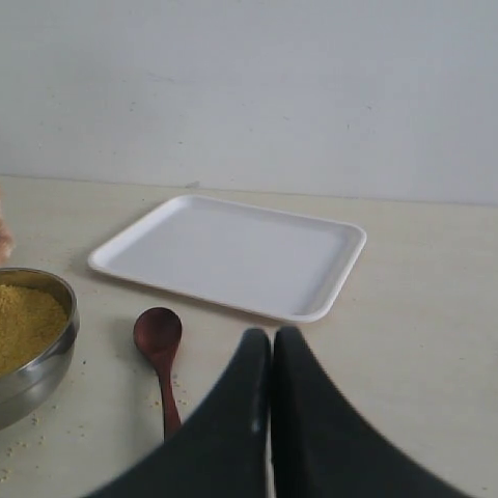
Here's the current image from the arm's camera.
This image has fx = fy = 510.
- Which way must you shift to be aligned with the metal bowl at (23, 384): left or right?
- left
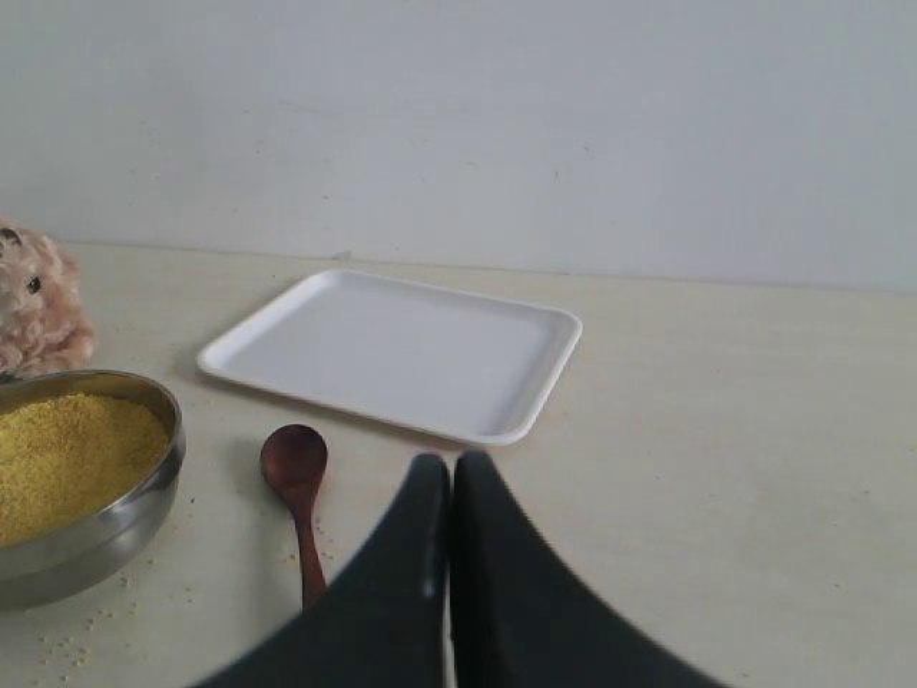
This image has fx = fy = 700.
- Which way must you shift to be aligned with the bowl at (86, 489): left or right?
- left
